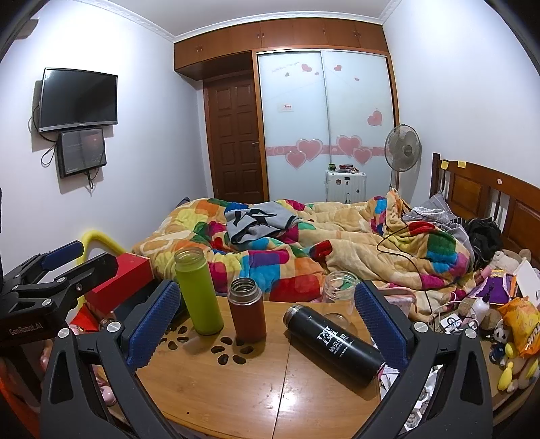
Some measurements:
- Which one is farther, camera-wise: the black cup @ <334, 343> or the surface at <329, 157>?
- Farther: the surface at <329, 157>
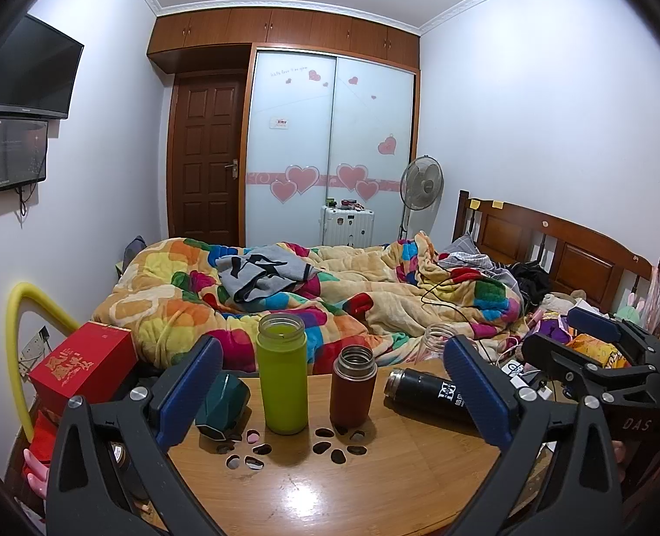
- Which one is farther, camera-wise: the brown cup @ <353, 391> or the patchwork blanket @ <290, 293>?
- Farther: the patchwork blanket
